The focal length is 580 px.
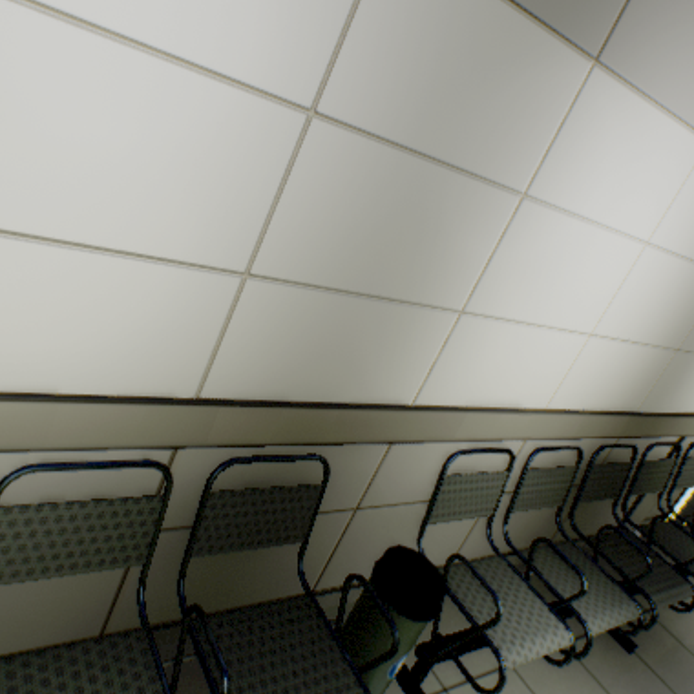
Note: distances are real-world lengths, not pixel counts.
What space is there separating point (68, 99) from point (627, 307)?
280 centimetres

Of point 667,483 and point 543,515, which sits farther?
point 667,483

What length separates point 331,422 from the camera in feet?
7.24

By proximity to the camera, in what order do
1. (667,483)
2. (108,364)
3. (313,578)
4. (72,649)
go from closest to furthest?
(108,364)
(72,649)
(313,578)
(667,483)

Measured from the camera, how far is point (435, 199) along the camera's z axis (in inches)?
76.7

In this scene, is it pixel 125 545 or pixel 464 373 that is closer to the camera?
pixel 125 545

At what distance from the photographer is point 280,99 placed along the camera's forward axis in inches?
56.3

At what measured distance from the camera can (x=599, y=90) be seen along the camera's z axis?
210cm

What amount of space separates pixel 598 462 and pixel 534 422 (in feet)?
3.73

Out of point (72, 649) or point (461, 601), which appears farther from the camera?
point (461, 601)

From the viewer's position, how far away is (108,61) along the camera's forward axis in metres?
1.15

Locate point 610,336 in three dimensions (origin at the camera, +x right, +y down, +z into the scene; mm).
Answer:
(1306, -83, 3178)

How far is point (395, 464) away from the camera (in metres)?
2.71

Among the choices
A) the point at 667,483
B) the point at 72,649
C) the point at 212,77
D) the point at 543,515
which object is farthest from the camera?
the point at 667,483

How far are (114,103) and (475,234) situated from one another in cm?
138

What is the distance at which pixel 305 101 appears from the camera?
4.83 feet

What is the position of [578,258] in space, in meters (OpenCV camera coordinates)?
(0.97, -0.40, 2.62)

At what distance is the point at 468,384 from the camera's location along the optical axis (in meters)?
2.68

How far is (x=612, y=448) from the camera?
13.1 feet

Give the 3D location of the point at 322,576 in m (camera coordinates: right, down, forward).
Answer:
(-0.14, 1.03, 2.88)

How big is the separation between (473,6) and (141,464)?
1.67 meters

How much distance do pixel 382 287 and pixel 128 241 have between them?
920mm

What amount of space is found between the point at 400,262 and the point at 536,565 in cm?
200
